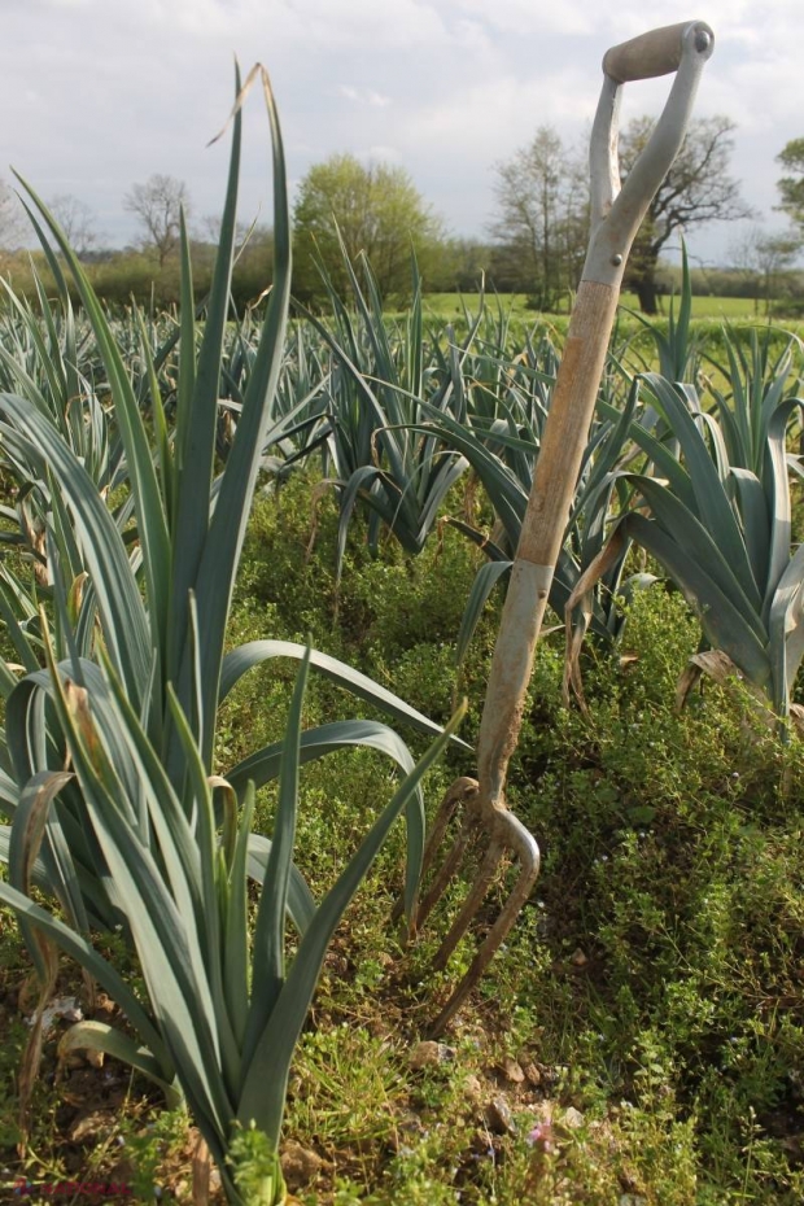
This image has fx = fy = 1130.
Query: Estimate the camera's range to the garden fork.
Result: approx. 103.2 centimetres
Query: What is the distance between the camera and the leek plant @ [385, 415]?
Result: approx. 209.5 centimetres
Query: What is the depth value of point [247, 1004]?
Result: approx. 86.9 centimetres
